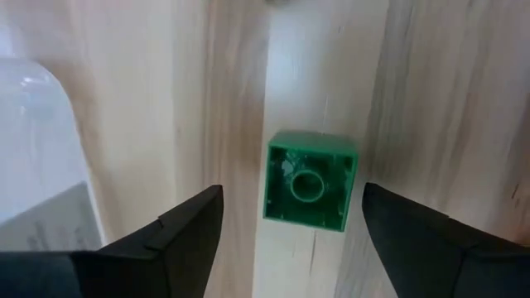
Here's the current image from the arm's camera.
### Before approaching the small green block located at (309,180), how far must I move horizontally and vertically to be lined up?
Jog 0.2 inches to the right and 0.5 inches up.

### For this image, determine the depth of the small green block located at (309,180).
The depth is 3.9 inches.

